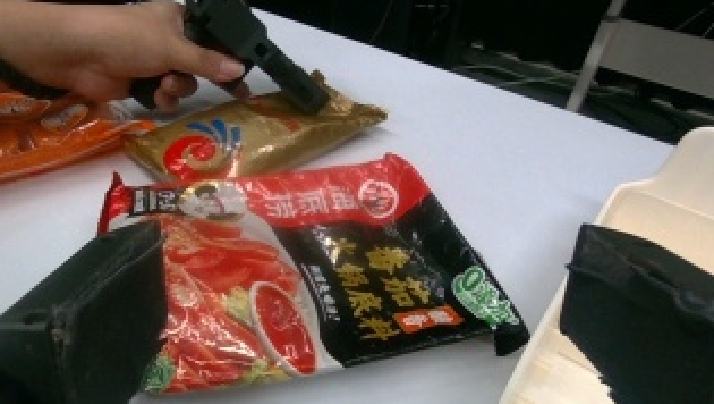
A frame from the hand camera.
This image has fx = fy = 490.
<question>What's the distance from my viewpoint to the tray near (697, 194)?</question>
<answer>291 mm</answer>
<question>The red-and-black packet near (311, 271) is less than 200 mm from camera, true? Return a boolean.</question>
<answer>False</answer>
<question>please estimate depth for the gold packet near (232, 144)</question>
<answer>342 mm</answer>
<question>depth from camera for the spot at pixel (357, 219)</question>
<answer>305 mm</answer>
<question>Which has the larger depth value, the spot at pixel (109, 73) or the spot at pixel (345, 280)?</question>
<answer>The spot at pixel (109, 73)</answer>
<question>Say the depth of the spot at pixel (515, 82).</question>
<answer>2094 mm</answer>
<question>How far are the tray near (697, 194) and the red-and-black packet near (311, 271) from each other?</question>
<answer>219 mm</answer>
